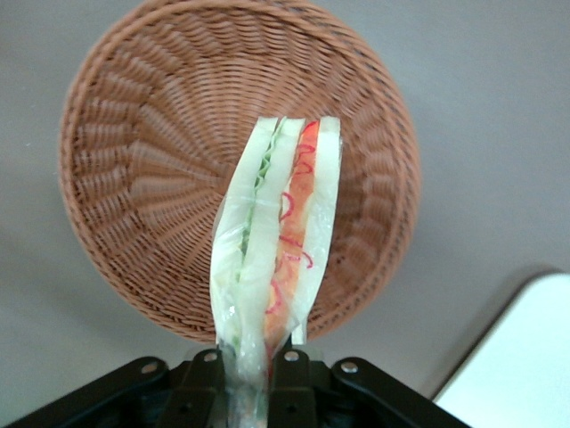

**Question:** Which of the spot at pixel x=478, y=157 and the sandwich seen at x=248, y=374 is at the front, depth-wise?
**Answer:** sandwich seen at x=248, y=374

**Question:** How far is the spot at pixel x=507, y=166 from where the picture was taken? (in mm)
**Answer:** 298

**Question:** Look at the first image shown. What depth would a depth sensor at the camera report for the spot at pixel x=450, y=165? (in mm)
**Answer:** 304

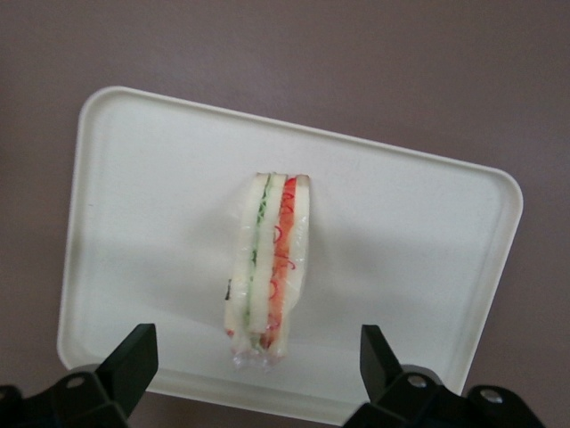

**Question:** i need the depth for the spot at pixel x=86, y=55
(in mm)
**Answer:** 285

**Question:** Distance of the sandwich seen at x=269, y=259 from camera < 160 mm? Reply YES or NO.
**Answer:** NO

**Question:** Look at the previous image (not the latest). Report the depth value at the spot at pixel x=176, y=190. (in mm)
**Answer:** 326

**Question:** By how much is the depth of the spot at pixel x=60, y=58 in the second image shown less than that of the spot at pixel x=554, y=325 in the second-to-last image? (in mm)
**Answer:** 44

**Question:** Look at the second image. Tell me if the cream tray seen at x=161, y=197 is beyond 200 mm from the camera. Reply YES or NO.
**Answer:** YES

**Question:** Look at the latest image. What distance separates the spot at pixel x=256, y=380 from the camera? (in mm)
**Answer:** 335

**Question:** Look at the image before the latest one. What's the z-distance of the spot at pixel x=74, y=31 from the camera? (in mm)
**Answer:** 309

